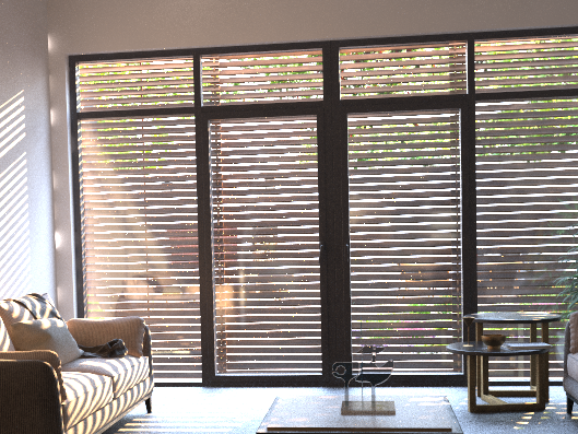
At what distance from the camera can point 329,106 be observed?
8.26m

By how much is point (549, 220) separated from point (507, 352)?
5.66 feet

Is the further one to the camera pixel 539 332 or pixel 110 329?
pixel 539 332

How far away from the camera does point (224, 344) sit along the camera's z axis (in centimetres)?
838

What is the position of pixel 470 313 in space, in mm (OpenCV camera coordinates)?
(1506, 805, 8143)

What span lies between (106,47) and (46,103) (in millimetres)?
701

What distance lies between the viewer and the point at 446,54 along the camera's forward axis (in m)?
8.26

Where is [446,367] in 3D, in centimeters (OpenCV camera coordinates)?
(133, 128, 822)

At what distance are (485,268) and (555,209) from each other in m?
0.74

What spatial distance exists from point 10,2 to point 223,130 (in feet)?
6.70

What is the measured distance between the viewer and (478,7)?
807 cm

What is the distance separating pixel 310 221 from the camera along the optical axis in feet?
27.3

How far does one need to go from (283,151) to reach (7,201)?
2.41 meters

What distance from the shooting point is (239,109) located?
328 inches

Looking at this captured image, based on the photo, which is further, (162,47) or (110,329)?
(162,47)

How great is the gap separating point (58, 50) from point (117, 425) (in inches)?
137

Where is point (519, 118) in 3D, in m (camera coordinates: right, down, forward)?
(1.89, -0.80, 8.21)

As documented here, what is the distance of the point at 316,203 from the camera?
8332 millimetres

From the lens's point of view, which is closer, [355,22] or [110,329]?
[110,329]

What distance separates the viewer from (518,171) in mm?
8199

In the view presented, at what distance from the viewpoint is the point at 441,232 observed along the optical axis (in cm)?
824
